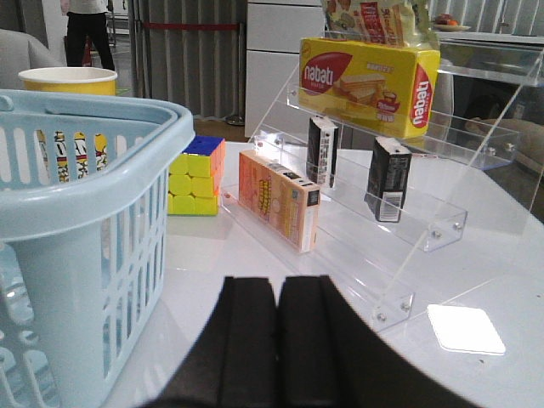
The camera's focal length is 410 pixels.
The surface at <252, 185> sits 0.56 m from the camera.
The orange box near <277, 197> sits 0.51 m from the camera.
The surface at <329, 58> sits 0.51 m from the camera.
The surface at <47, 276> sits 0.22 m from the camera.
The yellow nabati box near <369, 72> sits 0.46 m from the camera.
